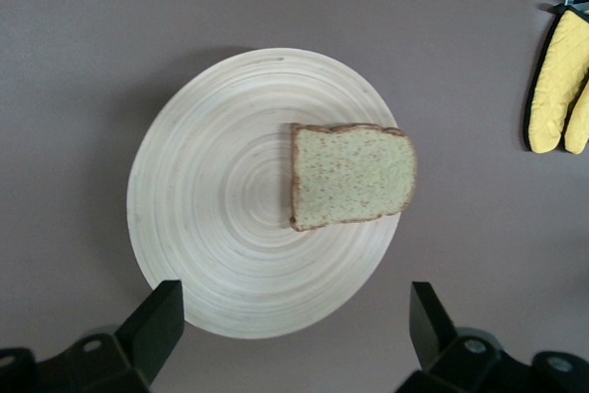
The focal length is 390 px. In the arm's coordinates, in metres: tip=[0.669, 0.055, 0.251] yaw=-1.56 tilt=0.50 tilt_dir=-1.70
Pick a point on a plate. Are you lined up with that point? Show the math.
Plate: at (211, 179)
Where the gripper would land: (194, 191)
Gap right in the picture ≈ 0.017 m
Gap up in the picture ≈ 0.010 m
Picture right, in the arm's axes = (cos(yaw), sin(yaw)) = (cos(-1.56), sin(-1.56)) = (0.011, -1.000)
Picture up, in the arm's axes = (-sin(yaw), cos(yaw)) = (1.000, 0.011)
Move = gap right × picture right + gap up × picture up = 0.017 × (0.011, -1.000) + 0.010 × (1.000, 0.011) = (0.010, -0.017) m
Goal = tip + move = (0.669, 0.055) + (0.010, -0.017) = (0.679, 0.038) m
Distance to move = √(0.010² + (-0.017)²) = 0.01972 m
Lined up (within 0.02 m)? 0.01972 < 0.02, so yes
